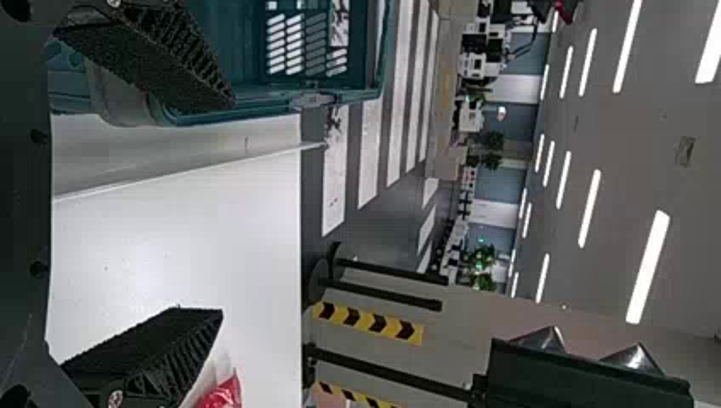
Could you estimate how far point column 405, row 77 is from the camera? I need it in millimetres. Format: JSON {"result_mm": 3812}
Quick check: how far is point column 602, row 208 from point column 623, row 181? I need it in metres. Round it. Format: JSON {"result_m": 0.71}
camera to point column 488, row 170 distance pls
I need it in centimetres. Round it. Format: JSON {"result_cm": 1120}
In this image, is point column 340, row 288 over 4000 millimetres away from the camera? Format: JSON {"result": false}
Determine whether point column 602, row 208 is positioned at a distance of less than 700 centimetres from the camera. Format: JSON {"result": true}
